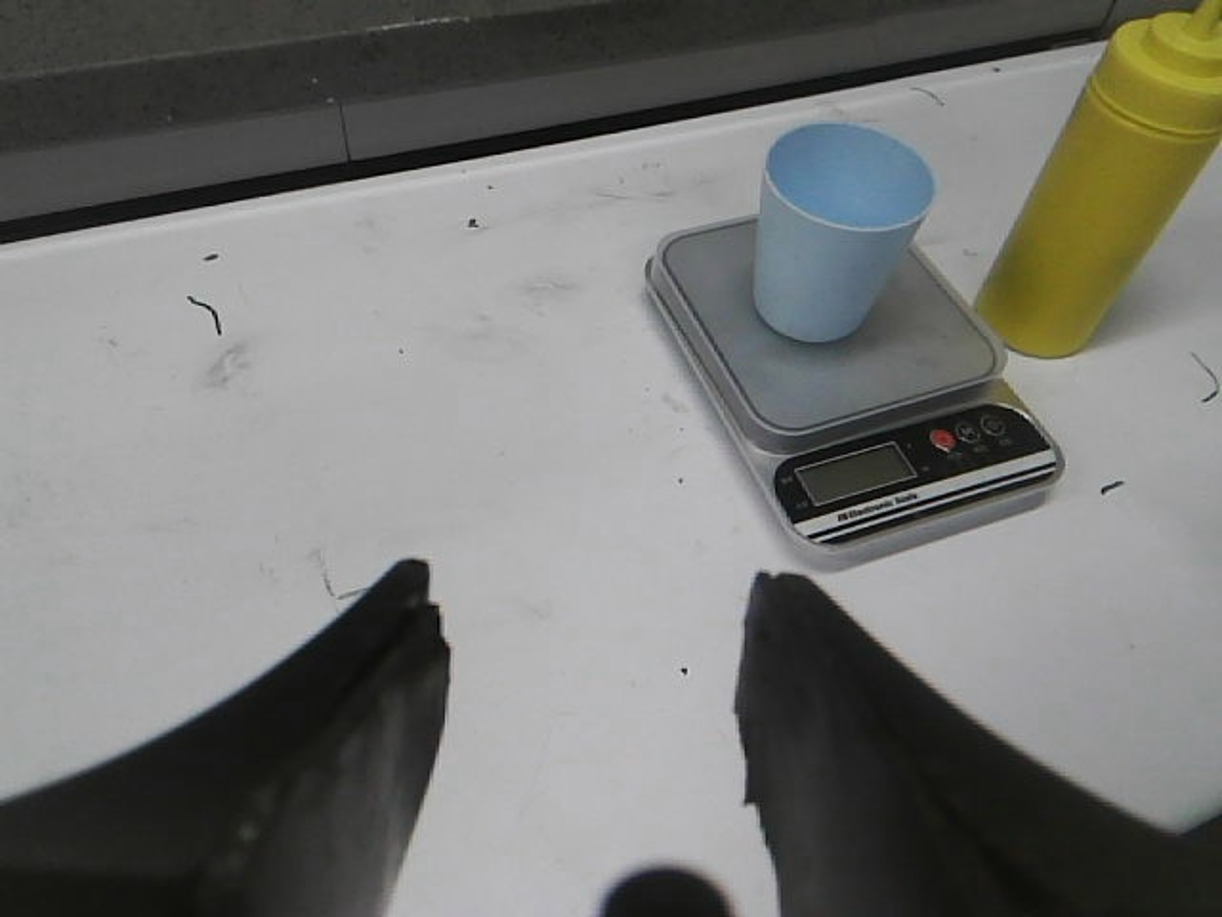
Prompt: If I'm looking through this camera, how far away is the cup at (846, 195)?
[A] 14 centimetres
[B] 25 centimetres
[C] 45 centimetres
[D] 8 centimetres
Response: [C] 45 centimetres

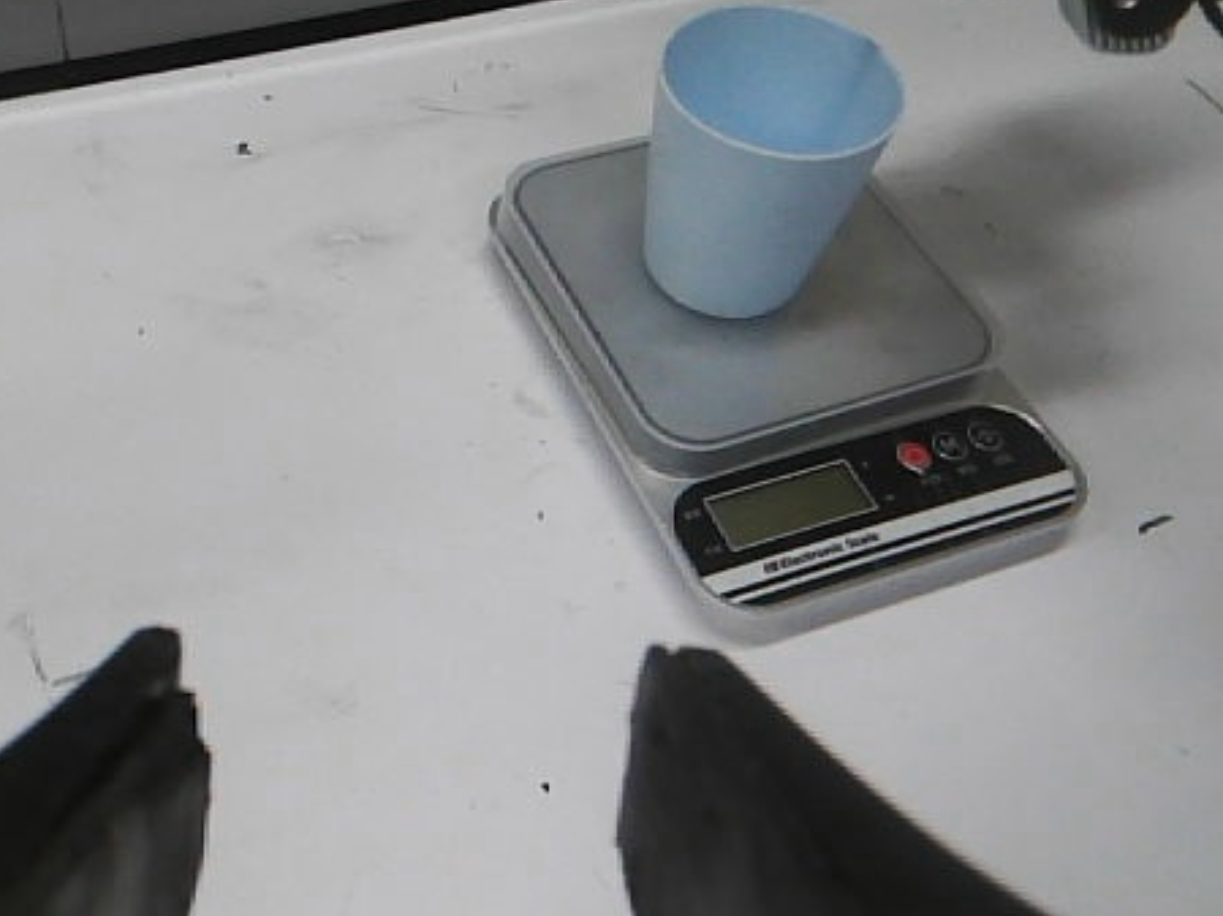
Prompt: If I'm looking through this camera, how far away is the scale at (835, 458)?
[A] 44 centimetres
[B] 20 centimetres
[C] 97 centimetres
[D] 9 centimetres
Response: [A] 44 centimetres

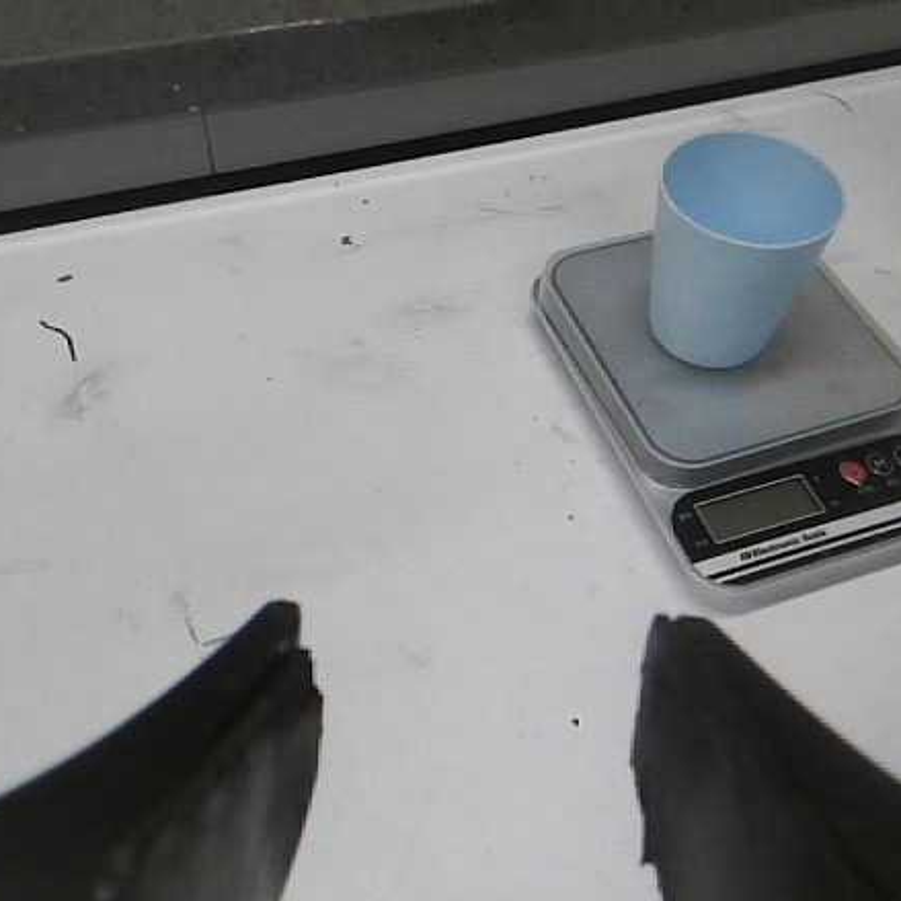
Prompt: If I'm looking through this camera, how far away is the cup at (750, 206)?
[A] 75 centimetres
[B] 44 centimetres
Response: [B] 44 centimetres

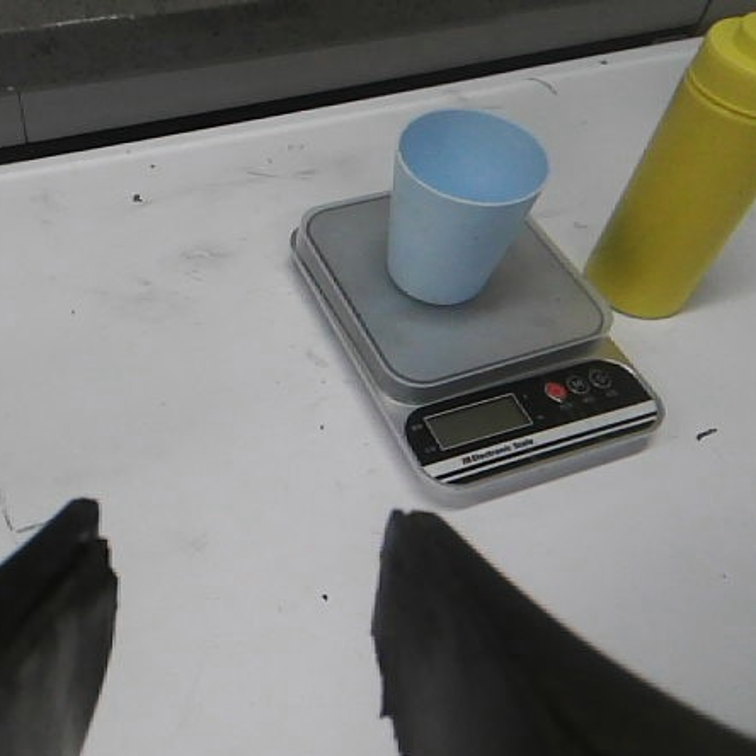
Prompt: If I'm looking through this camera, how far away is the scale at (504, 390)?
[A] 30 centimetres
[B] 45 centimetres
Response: [B] 45 centimetres

